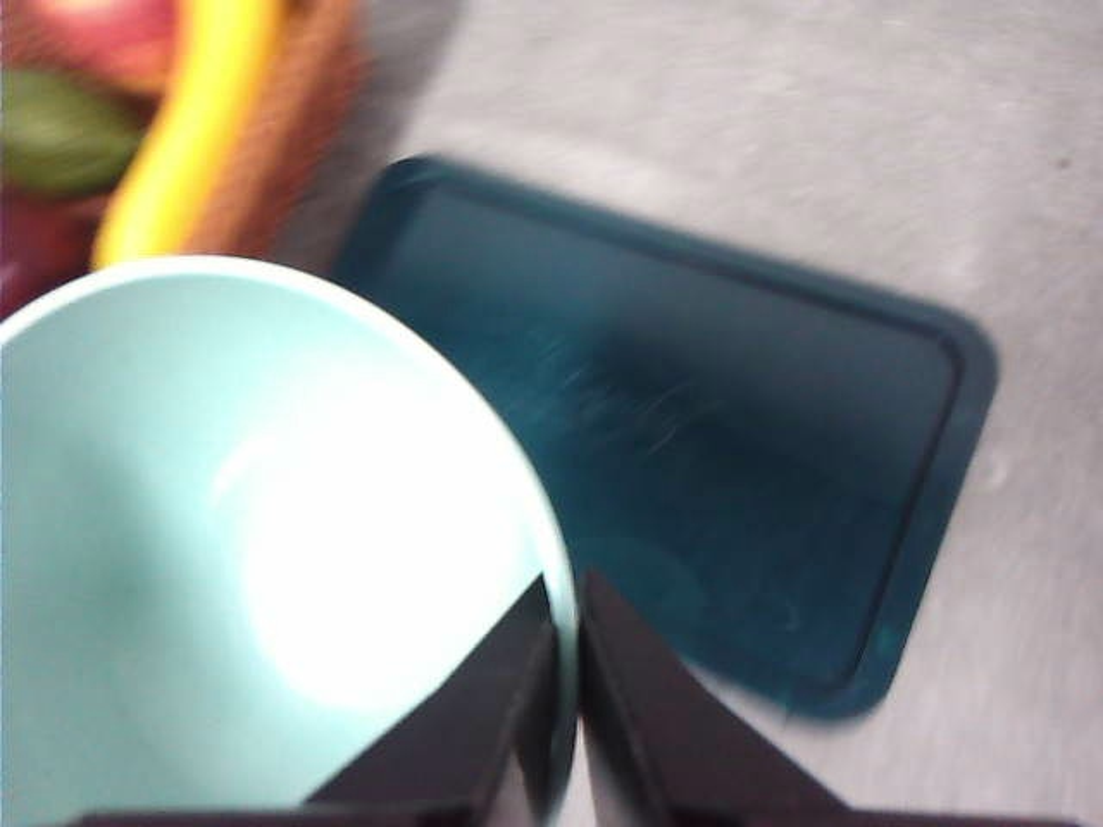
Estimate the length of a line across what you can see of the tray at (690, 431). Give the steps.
Actual size ≈ 14.2 cm
Edges: (580, 571), (697, 237)
Apparent size = √((697 − 580)² + (571 − 237)²) = 354 px
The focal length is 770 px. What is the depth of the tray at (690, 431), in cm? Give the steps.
Distance from the camera = focal length × actual size ÷ apparent size = 770 × 14.2 ÷ 354 = 30.9 cm
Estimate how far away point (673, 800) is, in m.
0.067
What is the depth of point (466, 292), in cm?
33.5
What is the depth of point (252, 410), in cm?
15.5
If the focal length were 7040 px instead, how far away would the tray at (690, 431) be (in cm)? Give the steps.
Distance from the camera = focal length × actual size ÷ apparent size = 7040 × 14.2 ÷ 354 = 282.4 cm
